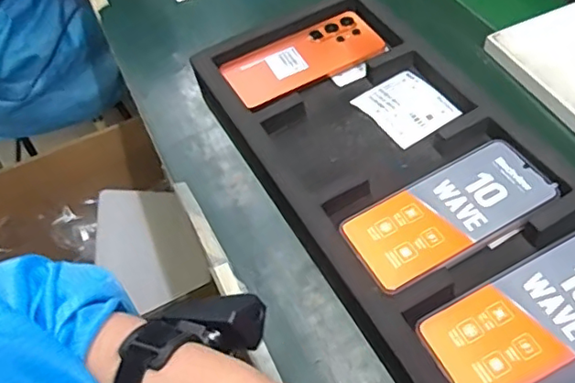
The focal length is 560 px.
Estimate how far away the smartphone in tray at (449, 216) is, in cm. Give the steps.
Endpoints: (361, 261), (532, 166)
Actual span ≈ 16.3 cm
Span in pixels = √((532 − 361)² + (261 − 166)²) = 196 px
Distance from the camera = focal length × actual span / span in pixels = 560 × 16.3 / 196 = 46.6 cm
